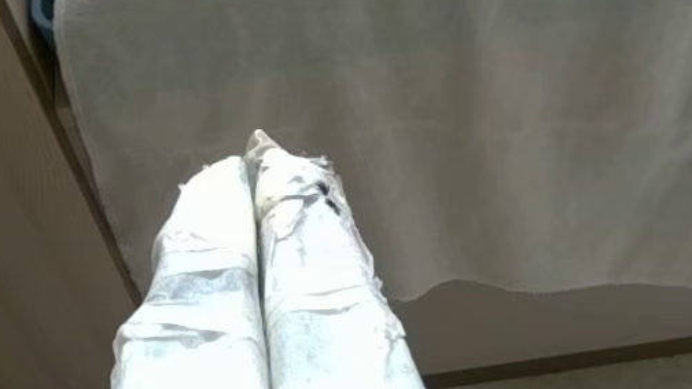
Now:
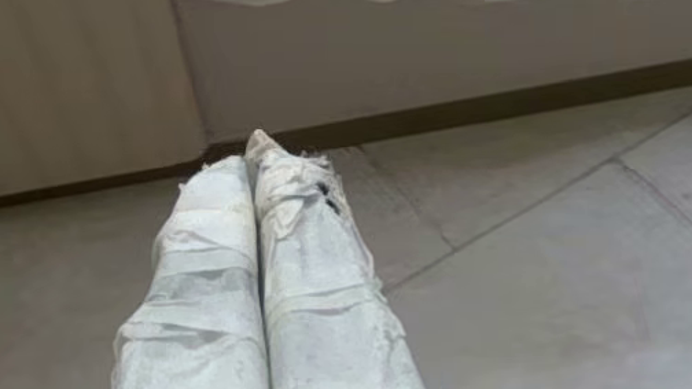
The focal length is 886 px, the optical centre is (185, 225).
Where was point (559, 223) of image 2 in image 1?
out of view
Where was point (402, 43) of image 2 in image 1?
[428, 324]
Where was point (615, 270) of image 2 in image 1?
out of view
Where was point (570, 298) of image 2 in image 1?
out of view
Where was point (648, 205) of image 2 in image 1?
out of view
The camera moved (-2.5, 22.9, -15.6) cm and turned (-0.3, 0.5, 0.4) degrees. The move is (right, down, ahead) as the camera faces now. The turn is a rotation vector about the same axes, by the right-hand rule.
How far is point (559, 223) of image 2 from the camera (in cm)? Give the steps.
Same point in image 1: out of view, so can't triangulate
Estimated depth ~ 82.4 cm
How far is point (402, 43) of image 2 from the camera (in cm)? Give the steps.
Same point in image 1: (428, 324)
Lens distortion: small
Without the rotation = (428, 324) rotated by (0.3, -0.5, -0.4) degrees = (420, 317)
Disparity in y = 317 - 43 = 274 px
Pixels from centre = 317 - 225 = 92 px
Depth = (focal length * move down - pixels from centre * move ahead) / disparity = (886 * 22.9 - 92 * (-15.6)) / 274 = (20289.4 - (-1435.2)) / 274 = 21724.6 / 274 = 79.3 cm
